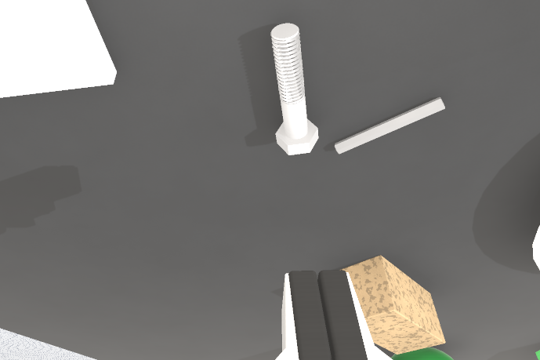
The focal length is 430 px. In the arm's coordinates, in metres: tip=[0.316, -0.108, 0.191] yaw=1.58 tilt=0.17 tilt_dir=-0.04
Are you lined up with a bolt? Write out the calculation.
Bolt: pixel (291, 92)
Spot straight below the gripper: (288, 94)
Error right in the image ≈ 0.001 m
Error up in the image ≈ 0.004 m
Image right, in the arm's axes = (cos(yaw), sin(yaw)) = (cos(1.58), sin(1.58)) = (-0.009, 1.000)
Image up, in the arm's axes = (-sin(yaw), cos(yaw)) = (-1.000, -0.009)
Move = error right × image right + error up × image up = 0.001 × (-0.009, 1.000) + 0.004 × (-1.000, -0.009) = (-0.004, 0.001) m
Goal = tip + move = (0.316, -0.108) + (-0.004, 0.001) = (0.312, -0.107) m
Length of the move = √((-0.004)² + 0.001²) = 0.004 m
Lined up (within 0.02 m)? 0.004 < 0.02, so yes
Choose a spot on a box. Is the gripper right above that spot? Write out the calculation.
Box: pixel (395, 307)
Spot straight below the gripper: (288, 94)
Error right in the image ≈ 0.087 m
Error up in the image ≈ -0.174 m
Image right, in the arm's axes = (cos(yaw), sin(yaw)) = (cos(1.58), sin(1.58)) = (-0.009, 1.000)
Image up, in the arm's axes = (-sin(yaw), cos(yaw)) = (-1.000, -0.009)
Move = error right × image right + error up × image up = 0.087 × (-0.009, 1.000) + (-0.174) × (-1.000, -0.009) = (0.173, 0.089) m
Goal = tip + move = (0.316, -0.108) + (0.173, 0.089) = (0.489, -0.019) m
Length of the move = √(0.173² + 0.089²) = 0.195 m
Lined up (within 0.02 m)? 0.195 ≥ 0.02, so no
